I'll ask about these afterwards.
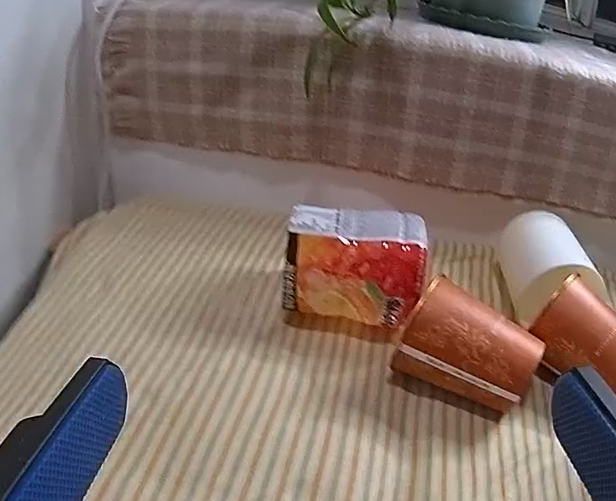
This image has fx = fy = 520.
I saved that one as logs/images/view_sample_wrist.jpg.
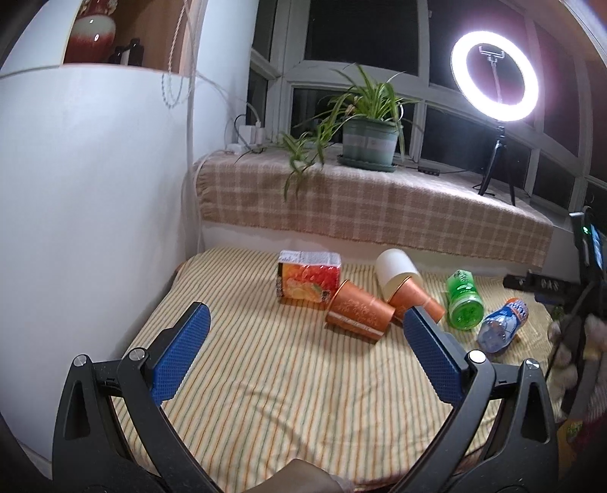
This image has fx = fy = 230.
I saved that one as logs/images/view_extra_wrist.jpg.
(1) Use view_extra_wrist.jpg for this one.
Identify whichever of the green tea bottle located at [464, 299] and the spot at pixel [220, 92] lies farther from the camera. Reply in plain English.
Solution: That would be the spot at pixel [220, 92].
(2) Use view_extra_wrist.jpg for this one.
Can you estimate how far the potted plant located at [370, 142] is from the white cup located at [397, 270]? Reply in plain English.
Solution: Estimated: 28.6 cm.
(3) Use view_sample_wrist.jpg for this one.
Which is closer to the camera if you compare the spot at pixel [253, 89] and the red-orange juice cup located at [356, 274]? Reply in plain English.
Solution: Should be the red-orange juice cup located at [356, 274].
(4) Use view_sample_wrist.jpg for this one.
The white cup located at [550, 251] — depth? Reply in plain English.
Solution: Somewhere near 36.0 cm.
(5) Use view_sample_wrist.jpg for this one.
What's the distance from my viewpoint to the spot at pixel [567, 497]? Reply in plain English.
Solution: Maybe 25.4 cm.
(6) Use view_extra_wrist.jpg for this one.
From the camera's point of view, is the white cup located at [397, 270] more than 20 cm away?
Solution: Yes
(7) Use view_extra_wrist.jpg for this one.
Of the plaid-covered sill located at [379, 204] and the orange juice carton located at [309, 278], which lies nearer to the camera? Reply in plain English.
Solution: The orange juice carton is closer.
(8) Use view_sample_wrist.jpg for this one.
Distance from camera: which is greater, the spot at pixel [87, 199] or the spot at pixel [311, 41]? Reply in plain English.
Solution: It would be the spot at pixel [87, 199].
